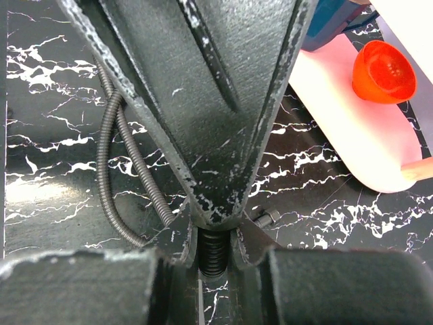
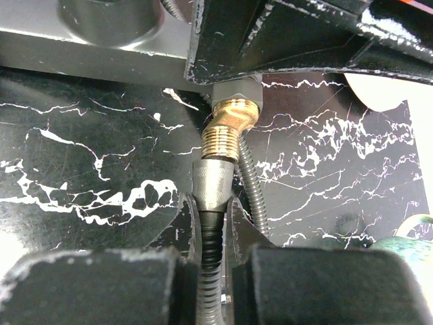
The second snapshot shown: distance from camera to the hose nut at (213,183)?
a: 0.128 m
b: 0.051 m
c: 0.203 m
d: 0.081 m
a: 0.128 m
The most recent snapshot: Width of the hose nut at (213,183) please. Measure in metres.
0.020 m
